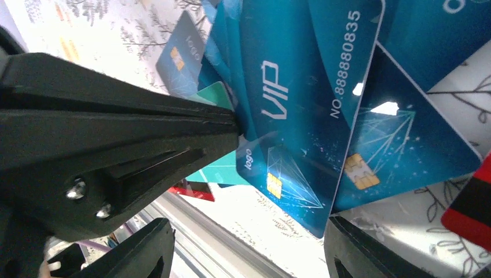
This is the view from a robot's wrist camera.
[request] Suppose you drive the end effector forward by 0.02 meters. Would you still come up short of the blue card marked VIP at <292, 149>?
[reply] no
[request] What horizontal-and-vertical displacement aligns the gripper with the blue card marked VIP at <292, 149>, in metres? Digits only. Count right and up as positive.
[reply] +0.014, +0.031
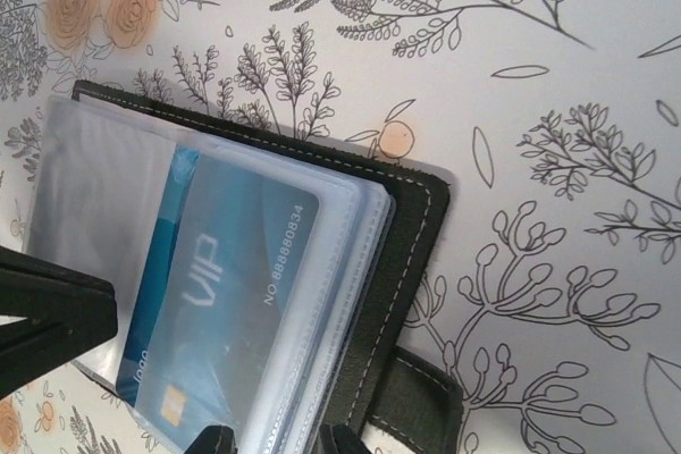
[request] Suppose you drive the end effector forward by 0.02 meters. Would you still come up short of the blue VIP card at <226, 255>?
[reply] yes
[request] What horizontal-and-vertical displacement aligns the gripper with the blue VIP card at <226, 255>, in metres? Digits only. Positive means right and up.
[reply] -0.016, +0.019
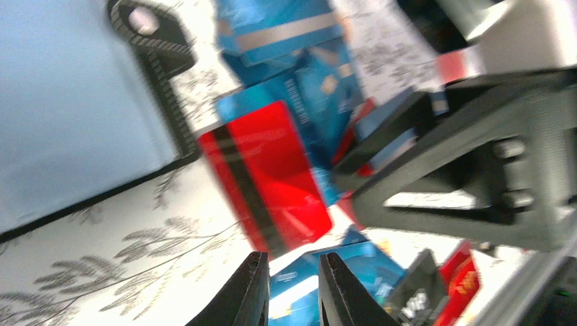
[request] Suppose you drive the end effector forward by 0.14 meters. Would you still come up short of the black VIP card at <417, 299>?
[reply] no
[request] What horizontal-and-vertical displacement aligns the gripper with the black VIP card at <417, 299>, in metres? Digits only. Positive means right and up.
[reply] +0.096, -0.121
